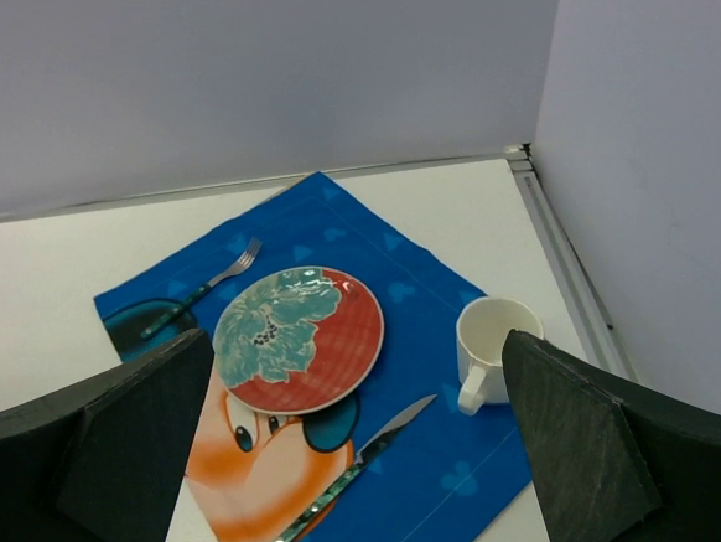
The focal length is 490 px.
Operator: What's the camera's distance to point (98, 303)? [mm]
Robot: Around 711 millimetres.
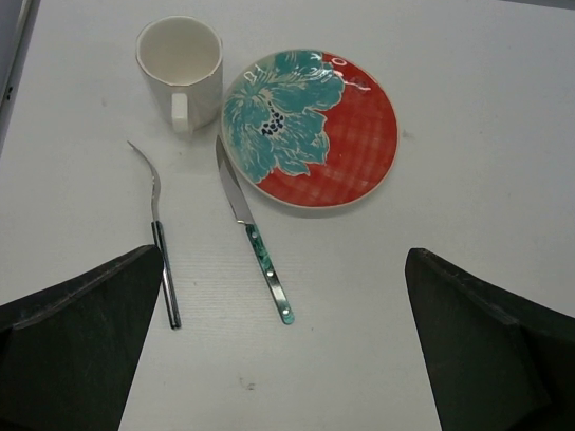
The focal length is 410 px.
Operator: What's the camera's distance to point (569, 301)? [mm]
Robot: Around 484 millimetres.
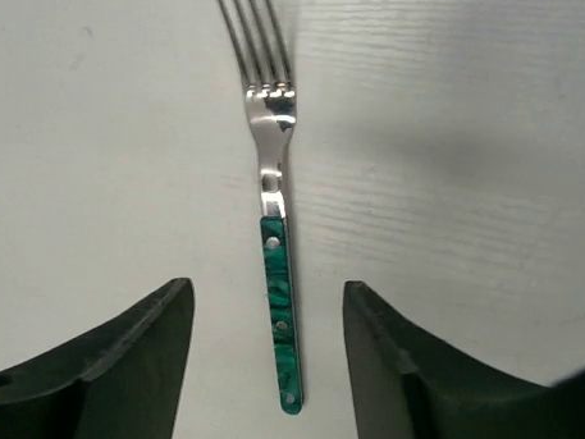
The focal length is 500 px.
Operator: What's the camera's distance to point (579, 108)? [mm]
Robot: Around 195 millimetres.
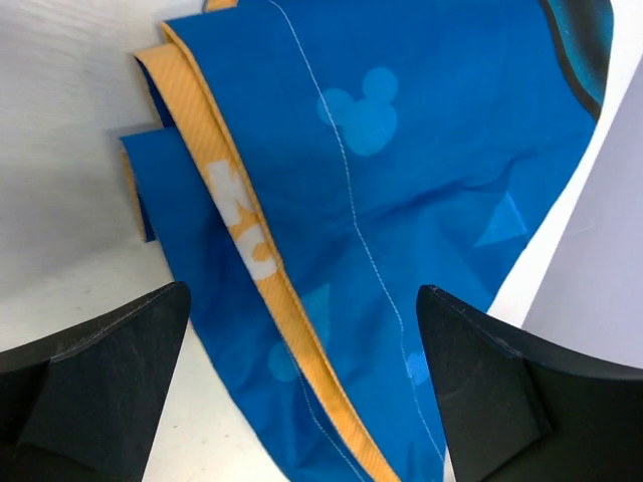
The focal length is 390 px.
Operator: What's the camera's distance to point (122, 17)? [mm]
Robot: Around 137 millimetres.
